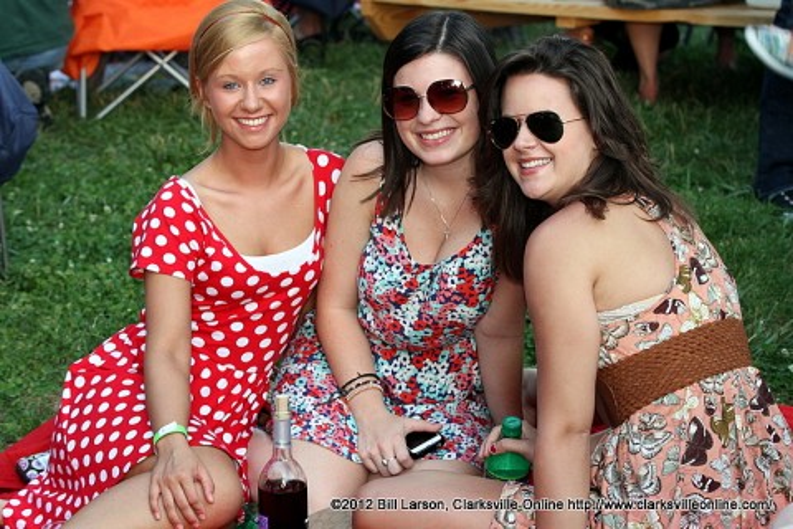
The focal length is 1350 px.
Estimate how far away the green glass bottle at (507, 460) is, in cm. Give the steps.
Opposite edges: (507, 416), (507, 481)
Real size ≈ 15.8 cm
Size in pixels = 481 - 416 = 65 px
Depth = focal length × real size / size in pixels = 1350 × 15.8 / 65 = 328.2 cm
